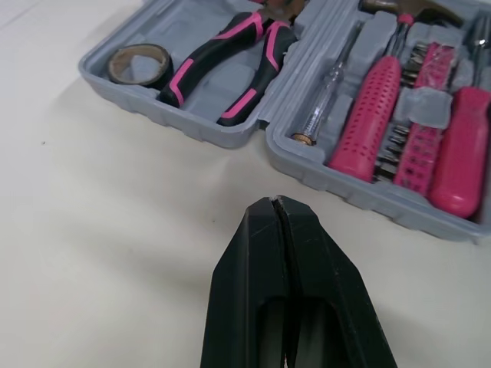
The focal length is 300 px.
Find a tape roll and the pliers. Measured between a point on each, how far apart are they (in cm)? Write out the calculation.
Tape roll: at (120, 61), depth ≈ 20.0 cm
Pliers: at (246, 30), depth ≈ 21.0 cm
Offset in the image plane ≈ 8.8 cm
Depth offset = 21.0 − 20.0 = 1.0 cm
Total distance = √(offset in the image plane² + depth offset²) = √(8.8² + 1.0²) = 8.9 cm
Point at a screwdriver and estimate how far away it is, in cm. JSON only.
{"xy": [461, 166], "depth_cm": 15.5}
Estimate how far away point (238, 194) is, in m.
0.162
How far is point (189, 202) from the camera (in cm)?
15.9
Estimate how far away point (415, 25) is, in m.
0.219
